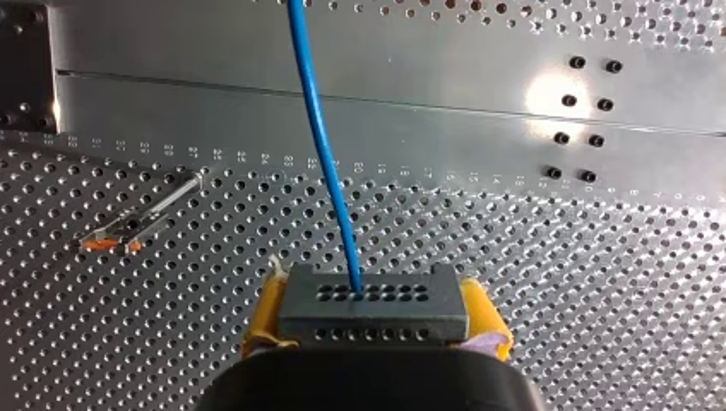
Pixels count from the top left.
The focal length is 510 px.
1. Who's closer to the camera, the spot at pixel [95, 370] or the spot at pixel [321, 103]?
The spot at pixel [321, 103].
2. How far from the spot at pixel [321, 103] is the spot at pixel [95, 370]? A rough figure will do.
34 cm.
3. Please determine how far apart the spot at pixel [478, 240] and the spot at pixel [521, 319] are. A rough figure will do.
9 cm.
4. What distance is the spot at pixel [478, 240] from the camera at? A rough figure will do.
46 cm.
5. Is the spot at pixel [521, 319] more remote from the camera than the spot at pixel [112, 50]?
Yes.
6. Depth estimate for the spot at pixel [637, 168], please. A rough figure will do.
44 cm.
